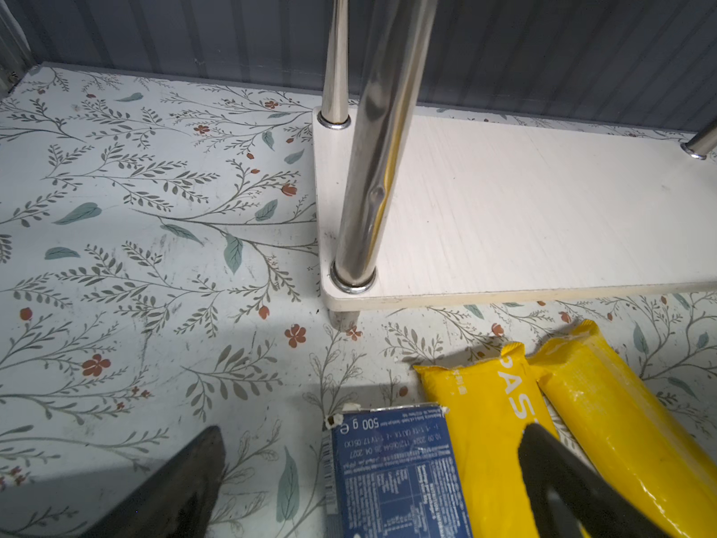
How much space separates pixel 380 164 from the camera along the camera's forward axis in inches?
4.72

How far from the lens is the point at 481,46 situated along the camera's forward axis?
435 mm

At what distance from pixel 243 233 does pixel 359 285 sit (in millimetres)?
143

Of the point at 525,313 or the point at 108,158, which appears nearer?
the point at 525,313

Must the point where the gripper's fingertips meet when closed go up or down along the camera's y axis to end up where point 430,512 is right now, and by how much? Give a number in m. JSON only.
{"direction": "down", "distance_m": 0.070}

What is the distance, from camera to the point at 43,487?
0.561ft

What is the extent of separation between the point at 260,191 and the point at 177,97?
0.572 ft

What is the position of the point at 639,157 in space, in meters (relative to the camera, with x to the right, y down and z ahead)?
(0.321, -0.120, 0.330)

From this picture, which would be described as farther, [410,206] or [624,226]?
[624,226]

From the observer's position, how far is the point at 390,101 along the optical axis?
0.100 m

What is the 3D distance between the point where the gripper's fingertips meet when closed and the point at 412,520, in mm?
97

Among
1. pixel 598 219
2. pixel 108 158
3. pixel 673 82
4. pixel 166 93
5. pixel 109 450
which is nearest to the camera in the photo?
pixel 109 450

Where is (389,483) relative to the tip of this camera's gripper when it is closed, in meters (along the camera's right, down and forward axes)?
(0.013, 0.059, 0.067)

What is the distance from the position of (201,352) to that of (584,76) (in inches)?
26.06

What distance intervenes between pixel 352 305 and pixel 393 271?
3.5 cm

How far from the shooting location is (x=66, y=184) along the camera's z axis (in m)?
0.278

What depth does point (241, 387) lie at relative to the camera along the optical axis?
210mm

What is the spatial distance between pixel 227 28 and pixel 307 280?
0.346 m

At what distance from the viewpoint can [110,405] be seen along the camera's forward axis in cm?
19.5

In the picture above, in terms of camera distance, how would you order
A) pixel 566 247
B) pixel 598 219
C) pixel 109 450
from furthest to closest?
pixel 598 219 > pixel 566 247 > pixel 109 450

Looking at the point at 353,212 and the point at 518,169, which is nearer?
the point at 353,212

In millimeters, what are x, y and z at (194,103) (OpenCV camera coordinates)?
(-194, -184, 366)

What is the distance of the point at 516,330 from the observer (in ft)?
0.871

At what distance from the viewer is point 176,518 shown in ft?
0.250

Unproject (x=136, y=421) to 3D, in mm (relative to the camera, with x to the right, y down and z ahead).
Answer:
(-137, 88, 192)

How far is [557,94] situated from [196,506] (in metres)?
0.669

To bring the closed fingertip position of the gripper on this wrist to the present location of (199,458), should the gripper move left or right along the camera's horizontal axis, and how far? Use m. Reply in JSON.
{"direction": "left", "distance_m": 0.047}
